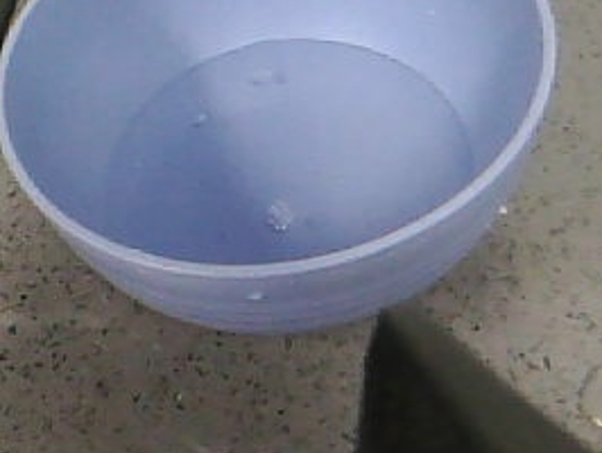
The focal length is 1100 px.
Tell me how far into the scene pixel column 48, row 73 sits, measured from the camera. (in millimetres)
319 mm

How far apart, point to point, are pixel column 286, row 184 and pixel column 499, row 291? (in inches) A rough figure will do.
3 in

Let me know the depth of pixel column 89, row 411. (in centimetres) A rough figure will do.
32 cm

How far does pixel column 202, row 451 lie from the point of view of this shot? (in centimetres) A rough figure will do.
31 cm

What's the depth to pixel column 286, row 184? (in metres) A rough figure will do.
0.34 m

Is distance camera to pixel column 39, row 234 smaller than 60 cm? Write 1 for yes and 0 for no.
1

